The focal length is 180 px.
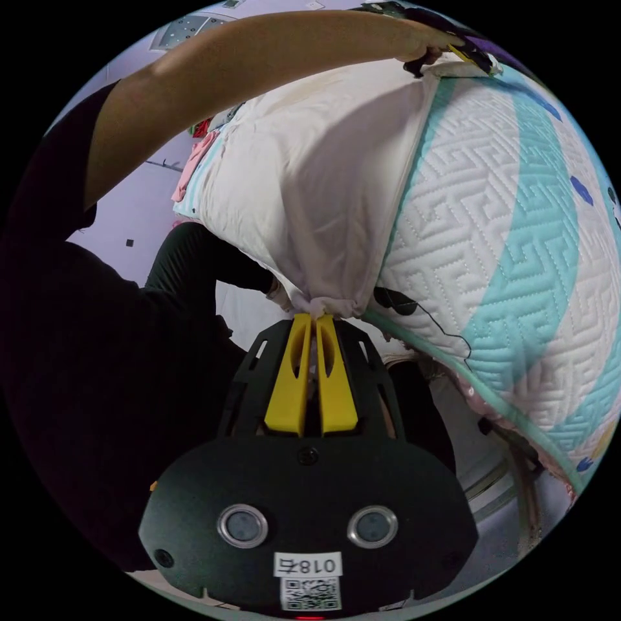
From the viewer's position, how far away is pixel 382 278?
13.8 centimetres

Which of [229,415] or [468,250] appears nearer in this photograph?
[229,415]

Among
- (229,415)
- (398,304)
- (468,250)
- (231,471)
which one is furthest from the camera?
(398,304)

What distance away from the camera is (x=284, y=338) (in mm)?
95

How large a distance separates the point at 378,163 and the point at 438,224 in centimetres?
6.5

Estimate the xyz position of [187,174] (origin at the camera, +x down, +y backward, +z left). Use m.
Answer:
(-0.567, -0.495, 0.505)

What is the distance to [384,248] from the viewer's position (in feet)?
0.410

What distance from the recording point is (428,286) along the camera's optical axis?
11.0 cm

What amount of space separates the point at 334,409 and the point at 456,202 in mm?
144

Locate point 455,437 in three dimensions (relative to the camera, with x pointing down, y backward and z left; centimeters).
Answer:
(44.7, -45.1, -52.5)

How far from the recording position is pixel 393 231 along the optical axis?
0.118 m

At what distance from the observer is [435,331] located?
0.117 metres

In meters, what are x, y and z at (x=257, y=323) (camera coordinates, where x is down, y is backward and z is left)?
(0.044, -0.981, 0.306)

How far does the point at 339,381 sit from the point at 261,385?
0.033 metres

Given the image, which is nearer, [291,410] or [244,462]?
[244,462]

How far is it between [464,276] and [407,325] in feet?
0.197

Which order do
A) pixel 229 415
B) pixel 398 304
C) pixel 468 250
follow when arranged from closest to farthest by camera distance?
pixel 229 415 → pixel 468 250 → pixel 398 304

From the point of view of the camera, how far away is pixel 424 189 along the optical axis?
96mm

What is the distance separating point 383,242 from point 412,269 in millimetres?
29

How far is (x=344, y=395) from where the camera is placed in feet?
0.222

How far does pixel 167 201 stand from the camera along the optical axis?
58.77 inches

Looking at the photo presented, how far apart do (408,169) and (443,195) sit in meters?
0.033

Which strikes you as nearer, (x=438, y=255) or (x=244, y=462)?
(x=244, y=462)
